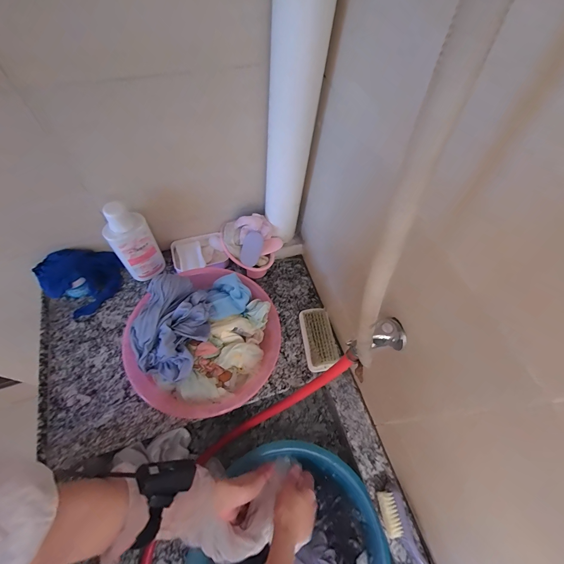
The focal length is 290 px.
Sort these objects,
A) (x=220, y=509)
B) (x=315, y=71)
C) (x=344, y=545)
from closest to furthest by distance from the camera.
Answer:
(x=315, y=71) < (x=220, y=509) < (x=344, y=545)

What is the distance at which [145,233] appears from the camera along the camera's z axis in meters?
0.589

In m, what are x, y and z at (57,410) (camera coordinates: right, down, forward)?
(-0.420, 0.240, 0.551)

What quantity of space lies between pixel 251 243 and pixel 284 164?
0.624 feet

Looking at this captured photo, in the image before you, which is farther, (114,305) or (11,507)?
(114,305)

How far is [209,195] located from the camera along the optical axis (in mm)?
652

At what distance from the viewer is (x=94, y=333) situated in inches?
24.63

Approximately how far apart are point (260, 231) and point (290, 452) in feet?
1.534

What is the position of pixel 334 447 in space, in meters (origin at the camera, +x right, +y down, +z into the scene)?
(0.126, 0.400, 0.712)

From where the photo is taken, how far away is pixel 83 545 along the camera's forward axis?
1.060 ft

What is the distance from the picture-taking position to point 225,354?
0.525 m

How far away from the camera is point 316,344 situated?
2.036ft

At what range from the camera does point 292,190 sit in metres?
0.594

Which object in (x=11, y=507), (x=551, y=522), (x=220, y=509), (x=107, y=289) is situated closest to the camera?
(x=11, y=507)

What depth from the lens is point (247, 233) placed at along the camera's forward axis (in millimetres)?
662

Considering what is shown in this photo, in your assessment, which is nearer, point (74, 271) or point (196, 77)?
point (196, 77)

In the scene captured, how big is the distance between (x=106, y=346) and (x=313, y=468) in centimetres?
49.8

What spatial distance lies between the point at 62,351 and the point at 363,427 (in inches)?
24.74

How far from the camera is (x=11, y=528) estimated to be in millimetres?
253

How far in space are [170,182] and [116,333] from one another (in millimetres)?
339

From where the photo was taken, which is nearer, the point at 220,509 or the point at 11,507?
the point at 11,507

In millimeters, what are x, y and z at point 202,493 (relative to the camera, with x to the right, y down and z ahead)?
(-113, 299, 417)

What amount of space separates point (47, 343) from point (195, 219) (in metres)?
0.396
